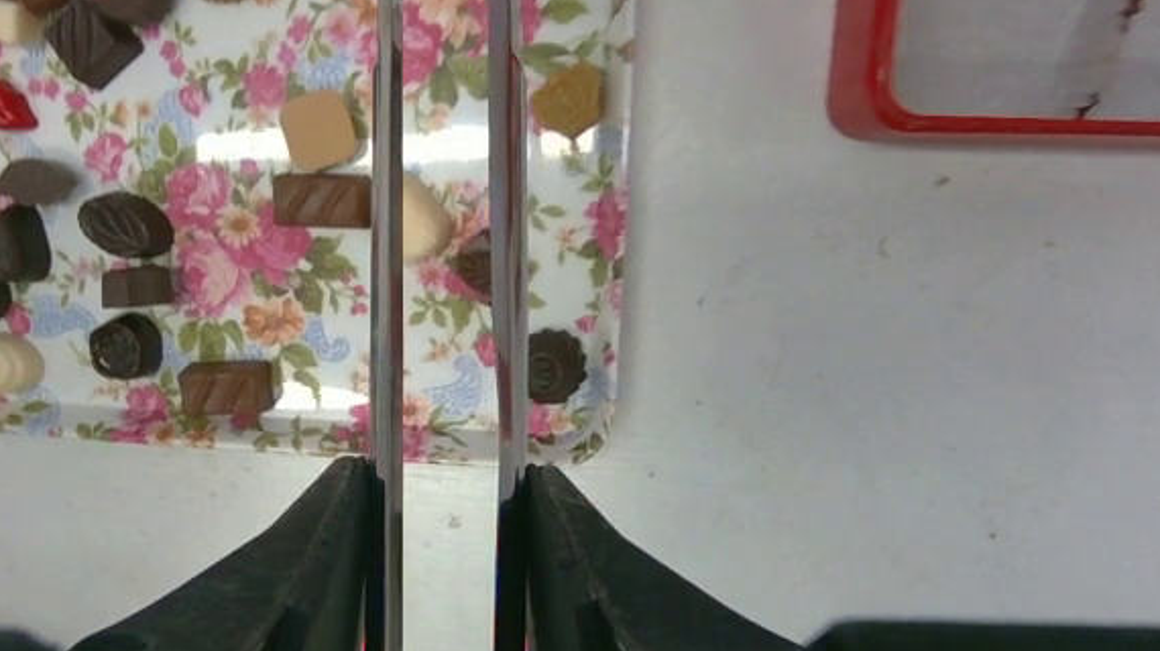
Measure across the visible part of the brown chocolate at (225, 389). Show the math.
Real size ≈ 3.7 cm
Opposite edges: (182, 389), (275, 389)
Size in the image = 275 - 182 = 93 px
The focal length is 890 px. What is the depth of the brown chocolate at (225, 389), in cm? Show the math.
Distance from the camera = focal length · real size / size in the image = 890 · 3.7 / 93 = 35.4 cm
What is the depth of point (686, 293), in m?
0.329
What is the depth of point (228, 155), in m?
0.344
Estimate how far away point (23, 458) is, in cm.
39.2
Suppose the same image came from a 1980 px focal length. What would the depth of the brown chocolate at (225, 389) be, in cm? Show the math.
Distance from the camera = focal length · real size / size in the image = 1980 · 3.7 / 93 = 78.8 cm
